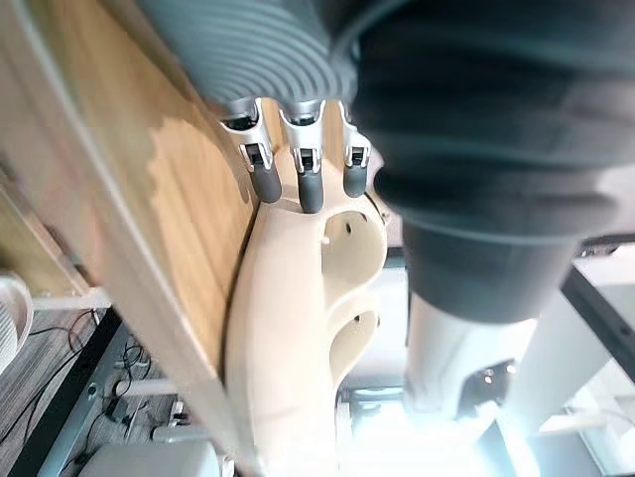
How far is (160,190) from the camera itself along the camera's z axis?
65 millimetres

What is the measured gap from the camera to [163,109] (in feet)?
0.221

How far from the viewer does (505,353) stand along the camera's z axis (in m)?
0.065

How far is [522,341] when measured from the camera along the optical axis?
6.6cm

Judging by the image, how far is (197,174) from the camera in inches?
3.23

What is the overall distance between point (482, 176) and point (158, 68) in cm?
6.6

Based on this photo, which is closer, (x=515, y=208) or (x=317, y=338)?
(x=515, y=208)

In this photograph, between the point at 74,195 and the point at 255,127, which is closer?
the point at 74,195

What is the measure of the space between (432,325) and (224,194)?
78 mm

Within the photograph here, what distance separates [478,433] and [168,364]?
0.083 metres

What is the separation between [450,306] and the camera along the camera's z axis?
0.062 m

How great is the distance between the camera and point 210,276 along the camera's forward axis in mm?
86

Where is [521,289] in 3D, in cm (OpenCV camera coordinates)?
(3.6, 0.8, 5.6)

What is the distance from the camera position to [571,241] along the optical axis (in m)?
0.056

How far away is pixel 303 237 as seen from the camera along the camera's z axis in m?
0.130

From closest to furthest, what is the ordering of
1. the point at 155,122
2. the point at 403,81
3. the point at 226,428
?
the point at 403,81 < the point at 155,122 < the point at 226,428

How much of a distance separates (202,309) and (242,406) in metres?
0.030

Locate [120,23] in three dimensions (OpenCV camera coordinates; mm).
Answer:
(-35, -38, 50)

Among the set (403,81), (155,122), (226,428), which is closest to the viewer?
(403,81)

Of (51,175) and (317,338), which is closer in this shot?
(51,175)

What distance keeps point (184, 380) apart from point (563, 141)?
0.098 meters

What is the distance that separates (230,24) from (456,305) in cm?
6.7

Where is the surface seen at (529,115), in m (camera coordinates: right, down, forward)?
(0.033, -0.021, 0.048)
